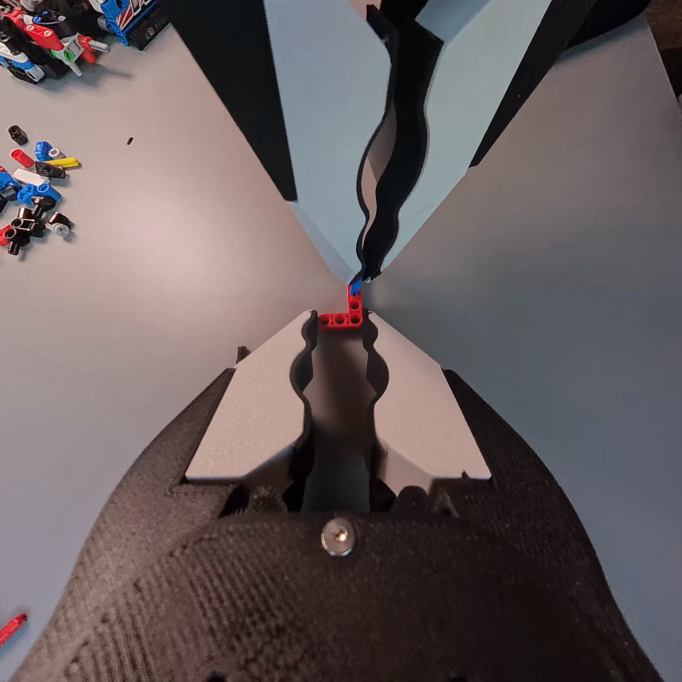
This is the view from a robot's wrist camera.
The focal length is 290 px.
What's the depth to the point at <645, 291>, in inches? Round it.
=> approx. 6 inches
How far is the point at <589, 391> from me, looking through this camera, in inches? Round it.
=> approx. 6 inches
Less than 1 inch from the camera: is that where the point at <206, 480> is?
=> no
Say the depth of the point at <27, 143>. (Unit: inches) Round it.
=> approx. 8 inches
